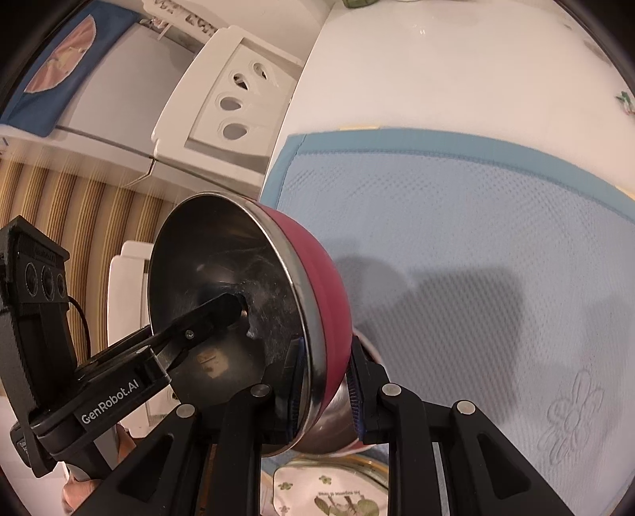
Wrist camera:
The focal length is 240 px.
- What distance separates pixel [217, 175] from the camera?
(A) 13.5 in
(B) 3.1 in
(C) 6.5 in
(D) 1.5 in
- (A) 13.5 in
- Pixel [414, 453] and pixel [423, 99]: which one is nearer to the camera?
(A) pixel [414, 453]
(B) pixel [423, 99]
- (A) pixel [414, 453]
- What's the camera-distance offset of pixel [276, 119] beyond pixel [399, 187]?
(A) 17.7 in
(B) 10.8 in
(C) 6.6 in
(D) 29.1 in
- (C) 6.6 in
